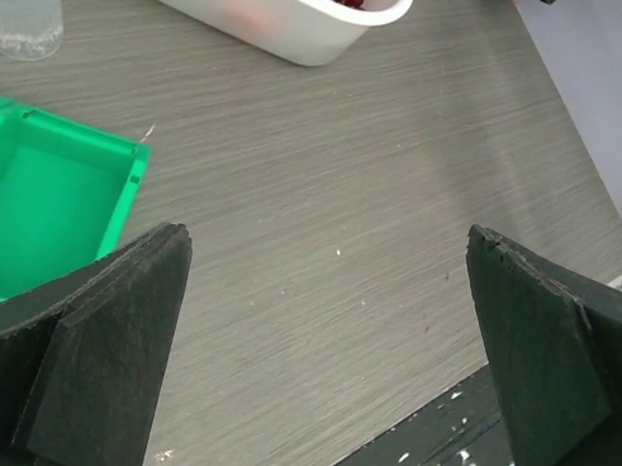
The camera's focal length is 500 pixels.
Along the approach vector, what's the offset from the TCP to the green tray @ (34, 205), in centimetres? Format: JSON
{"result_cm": 17.8}

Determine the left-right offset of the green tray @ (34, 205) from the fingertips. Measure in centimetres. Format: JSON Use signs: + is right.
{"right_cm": -26.5}

